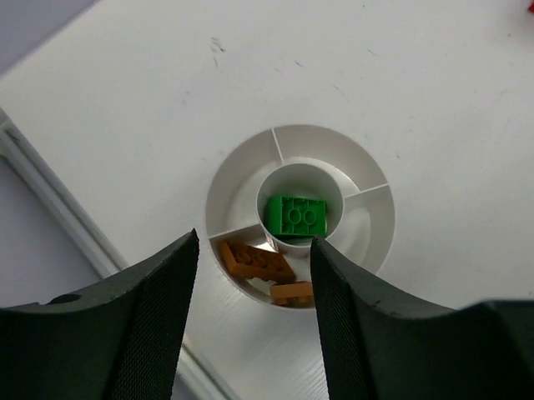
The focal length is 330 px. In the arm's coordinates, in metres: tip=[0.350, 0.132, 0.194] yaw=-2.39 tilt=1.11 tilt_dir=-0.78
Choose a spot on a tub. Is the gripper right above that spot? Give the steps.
Tub: at (254, 247)
Spot straight below the gripper: (270, 257)
Error right in the image ≈ -0.013 m
Error up in the image ≈ 0.008 m
Image right, in the arm's axes = (cos(yaw), sin(yaw)) = (cos(-2.39), sin(-2.39)) = (-0.731, -0.683)
Image up, in the arm's axes = (-sin(yaw), cos(yaw)) = (0.683, -0.731)
Move = error right * image right + error up * image up = -0.013 * (-0.731, -0.683) + 0.008 * (0.683, -0.731) = (0.015, 0.003) m
Goal = tip + move = (0.350, 0.132) + (0.015, 0.003) = (0.365, 0.135) m
Length of the move = sqrt(0.015^2 + 0.003^2) = 0.015 m
Lined up (within 0.02 m)? 0.015 < 0.02, so yes
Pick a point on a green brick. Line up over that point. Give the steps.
Green brick: at (296, 214)
Spot straight below the gripper: (270, 257)
Error right in the image ≈ 0.021 m
Error up in the image ≈ 0.036 m
Image right, in the arm's axes = (cos(yaw), sin(yaw)) = (cos(-2.39), sin(-2.39)) = (-0.731, -0.683)
Image up, in the arm's axes = (-sin(yaw), cos(yaw)) = (0.683, -0.731)
Move = error right * image right + error up * image up = 0.021 * (-0.731, -0.683) + 0.036 * (0.683, -0.731) = (0.009, -0.041) m
Goal = tip + move = (0.350, 0.132) + (0.009, -0.041) = (0.359, 0.091) m
Length of the move = sqrt(0.009^2 + (-0.041)^2) = 0.042 m
Lined up to begin with (within 0.02 m)? 0.042 >= 0.02, so no
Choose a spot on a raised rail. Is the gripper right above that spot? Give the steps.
Raised rail: at (51, 196)
Spot straight below the gripper: (270, 257)
Error right in the image ≈ -0.266 m
Error up in the image ≈ 0.074 m
Image right, in the arm's axes = (cos(yaw), sin(yaw)) = (cos(-2.39), sin(-2.39)) = (-0.731, -0.683)
Image up, in the arm's axes = (-sin(yaw), cos(yaw)) = (0.683, -0.731)
Move = error right * image right + error up * image up = -0.266 * (-0.731, -0.683) + 0.074 * (0.683, -0.731) = (0.245, 0.128) m
Goal = tip + move = (0.350, 0.132) + (0.245, 0.128) = (0.595, 0.260) m
Length of the move = sqrt(0.245^2 + 0.128^2) = 0.276 m
Lined up (within 0.02 m)? 0.276 >= 0.02, so no
